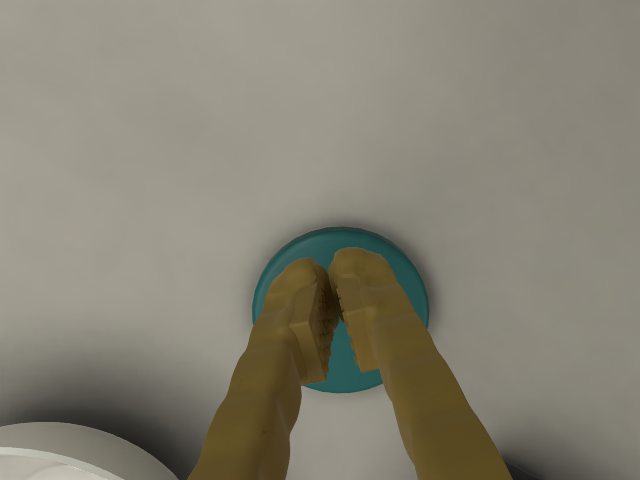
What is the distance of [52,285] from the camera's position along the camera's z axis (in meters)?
0.228

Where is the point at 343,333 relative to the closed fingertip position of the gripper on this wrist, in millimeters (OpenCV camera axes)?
(5, 22, 52)

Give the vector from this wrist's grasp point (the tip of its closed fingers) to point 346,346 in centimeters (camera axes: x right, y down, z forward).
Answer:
(0.7, 2.8, 5.4)

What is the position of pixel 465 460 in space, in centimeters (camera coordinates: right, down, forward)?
(2.1, 3.2, 7.9)

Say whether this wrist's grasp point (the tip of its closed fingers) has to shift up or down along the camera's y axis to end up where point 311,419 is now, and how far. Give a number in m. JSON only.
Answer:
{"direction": "down", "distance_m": 0.065}

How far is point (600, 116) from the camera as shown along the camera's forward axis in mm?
205

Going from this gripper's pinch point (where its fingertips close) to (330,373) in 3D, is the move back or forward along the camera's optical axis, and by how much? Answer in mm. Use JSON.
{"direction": "forward", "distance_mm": 58}

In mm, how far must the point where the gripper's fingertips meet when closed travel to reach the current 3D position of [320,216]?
53

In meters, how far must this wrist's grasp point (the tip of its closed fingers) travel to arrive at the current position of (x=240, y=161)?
0.071

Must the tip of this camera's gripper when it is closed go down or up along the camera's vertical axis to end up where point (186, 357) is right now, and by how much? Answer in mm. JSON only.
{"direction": "down", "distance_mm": 35}

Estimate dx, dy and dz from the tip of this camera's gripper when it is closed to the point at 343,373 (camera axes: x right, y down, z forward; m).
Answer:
(0.006, 0.040, 0.058)

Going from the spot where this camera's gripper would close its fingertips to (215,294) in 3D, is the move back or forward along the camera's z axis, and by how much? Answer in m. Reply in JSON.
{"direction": "forward", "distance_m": 0.056}

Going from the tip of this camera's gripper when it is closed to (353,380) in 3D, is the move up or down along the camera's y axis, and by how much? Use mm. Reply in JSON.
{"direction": "down", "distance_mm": 43}

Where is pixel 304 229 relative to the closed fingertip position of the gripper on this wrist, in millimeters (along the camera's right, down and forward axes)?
(-11, -21, 47)

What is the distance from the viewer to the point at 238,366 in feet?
0.408

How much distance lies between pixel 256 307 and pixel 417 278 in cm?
6.6

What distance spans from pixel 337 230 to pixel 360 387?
2.76 inches

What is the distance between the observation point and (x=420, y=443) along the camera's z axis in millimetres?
86

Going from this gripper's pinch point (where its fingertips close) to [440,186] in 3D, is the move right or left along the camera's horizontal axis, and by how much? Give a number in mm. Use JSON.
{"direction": "right", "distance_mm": 43}

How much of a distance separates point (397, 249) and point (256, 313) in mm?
63
